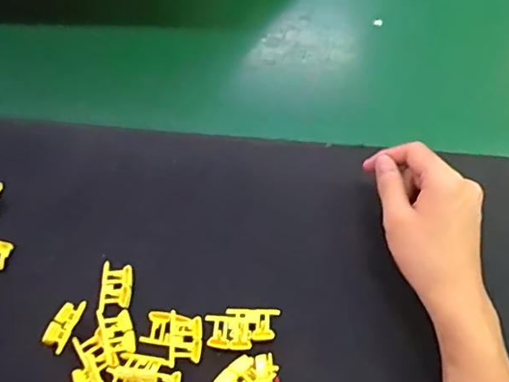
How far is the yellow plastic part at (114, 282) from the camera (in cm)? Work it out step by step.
Edges: (107, 260), (102, 309)
Actual size ≈ 4.2 cm
Size in pixels = √((107 - 102)² + (309 - 260)²) = 49 px
Focal length ≈ 530 px
Distance = focal length × actual size / size in pixels = 530 × 4.2 / 49 = 45.4 cm
